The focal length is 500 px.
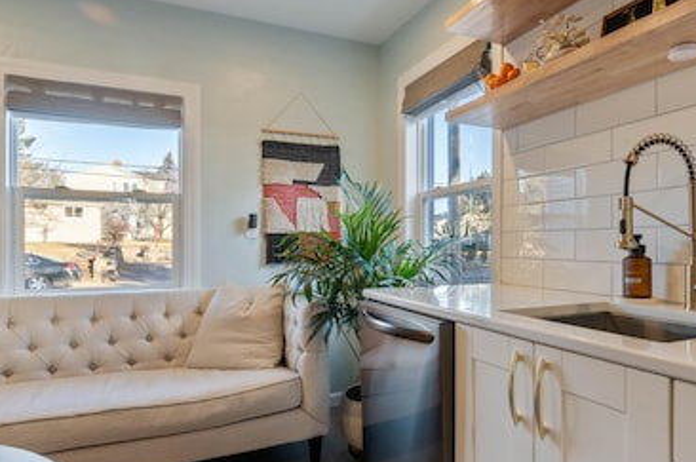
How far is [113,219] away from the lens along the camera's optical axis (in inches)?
118

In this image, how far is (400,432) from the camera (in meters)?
1.50

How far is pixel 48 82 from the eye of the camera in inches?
112

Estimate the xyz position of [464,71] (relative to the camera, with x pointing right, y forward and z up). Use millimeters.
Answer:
(577, 2369, 762)

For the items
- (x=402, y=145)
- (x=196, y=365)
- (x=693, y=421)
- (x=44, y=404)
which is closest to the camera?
(x=693, y=421)

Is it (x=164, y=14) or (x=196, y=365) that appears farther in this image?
(x=164, y=14)

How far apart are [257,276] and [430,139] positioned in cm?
132

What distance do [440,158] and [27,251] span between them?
218cm

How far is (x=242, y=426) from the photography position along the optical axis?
2215mm

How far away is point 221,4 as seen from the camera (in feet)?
9.86

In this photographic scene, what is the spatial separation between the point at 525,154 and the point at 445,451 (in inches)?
46.5

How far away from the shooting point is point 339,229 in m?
3.05

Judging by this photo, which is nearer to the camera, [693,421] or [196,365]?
[693,421]

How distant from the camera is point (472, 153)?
8.20 feet

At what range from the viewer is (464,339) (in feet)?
3.94

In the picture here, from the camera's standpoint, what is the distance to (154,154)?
3077mm

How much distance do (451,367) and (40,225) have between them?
246 centimetres

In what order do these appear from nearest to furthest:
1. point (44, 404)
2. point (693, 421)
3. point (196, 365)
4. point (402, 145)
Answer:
point (693, 421)
point (44, 404)
point (196, 365)
point (402, 145)

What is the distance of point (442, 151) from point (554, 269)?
4.25 feet

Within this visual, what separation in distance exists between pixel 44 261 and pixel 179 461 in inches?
54.0

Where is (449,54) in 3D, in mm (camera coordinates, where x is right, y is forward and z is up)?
(536, 2528, 893)

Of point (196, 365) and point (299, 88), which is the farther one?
point (299, 88)

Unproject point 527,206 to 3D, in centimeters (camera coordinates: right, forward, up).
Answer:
(72, 189, 10)
